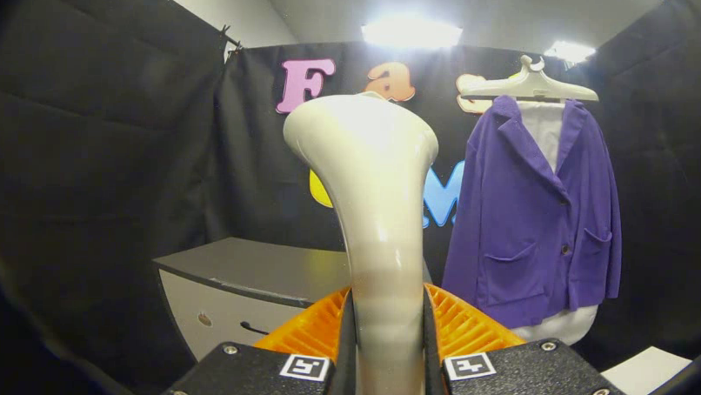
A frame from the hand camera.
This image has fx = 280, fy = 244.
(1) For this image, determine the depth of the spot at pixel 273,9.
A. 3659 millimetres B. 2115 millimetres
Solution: B. 2115 millimetres
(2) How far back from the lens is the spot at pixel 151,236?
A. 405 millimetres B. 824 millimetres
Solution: B. 824 millimetres
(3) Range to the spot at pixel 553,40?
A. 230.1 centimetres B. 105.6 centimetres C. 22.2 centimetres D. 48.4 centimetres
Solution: A. 230.1 centimetres
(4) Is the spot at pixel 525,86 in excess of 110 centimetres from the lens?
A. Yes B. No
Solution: B. No
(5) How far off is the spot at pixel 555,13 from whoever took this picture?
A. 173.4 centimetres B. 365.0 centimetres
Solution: A. 173.4 centimetres
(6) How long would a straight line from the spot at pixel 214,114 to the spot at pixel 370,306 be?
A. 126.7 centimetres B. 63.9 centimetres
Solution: A. 126.7 centimetres
